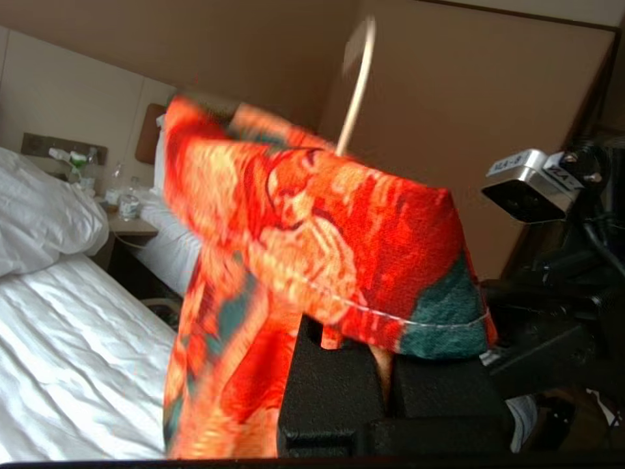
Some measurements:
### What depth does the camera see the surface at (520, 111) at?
241 cm

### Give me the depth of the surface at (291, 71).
273 cm

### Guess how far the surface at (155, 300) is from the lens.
168 cm

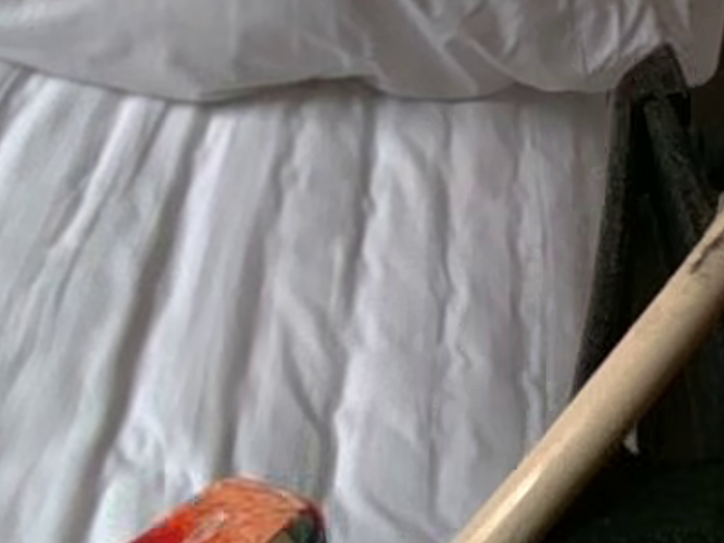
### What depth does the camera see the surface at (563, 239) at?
95 cm

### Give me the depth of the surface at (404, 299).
85 cm

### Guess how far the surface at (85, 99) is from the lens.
89 cm

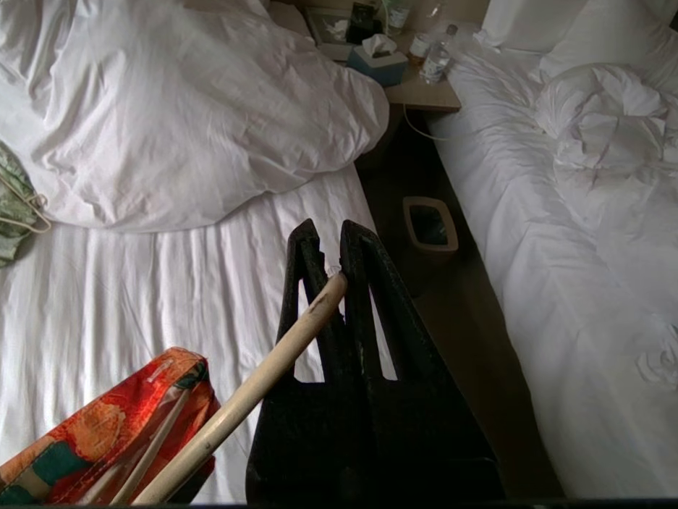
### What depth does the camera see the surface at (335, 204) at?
106 cm

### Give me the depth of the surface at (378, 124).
111 cm

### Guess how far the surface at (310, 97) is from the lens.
95 cm

